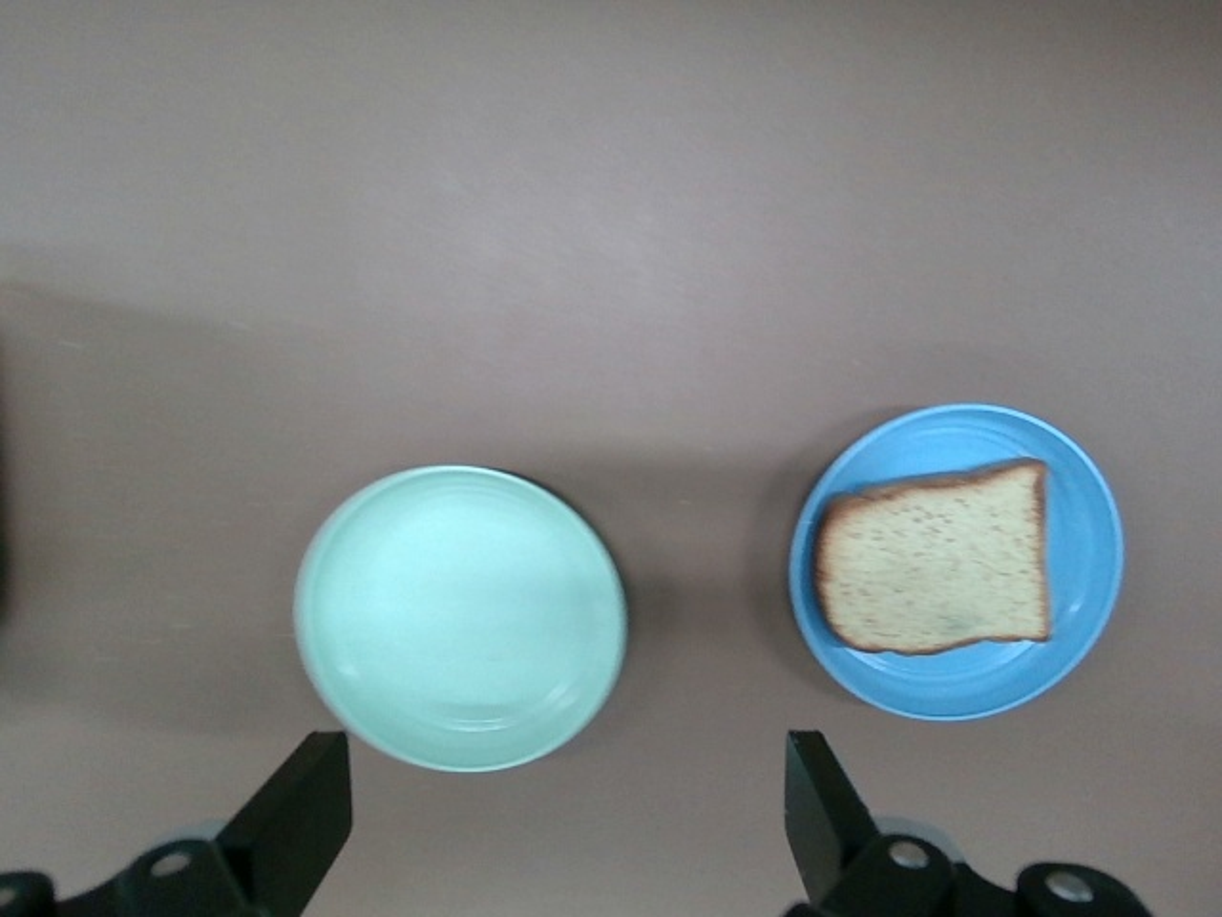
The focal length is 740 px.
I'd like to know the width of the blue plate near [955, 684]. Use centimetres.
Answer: 20.3
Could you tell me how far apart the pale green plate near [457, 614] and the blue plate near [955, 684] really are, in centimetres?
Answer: 31.9
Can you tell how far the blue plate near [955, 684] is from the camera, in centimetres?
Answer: 46.5
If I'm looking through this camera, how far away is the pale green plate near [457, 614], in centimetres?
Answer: 47.2
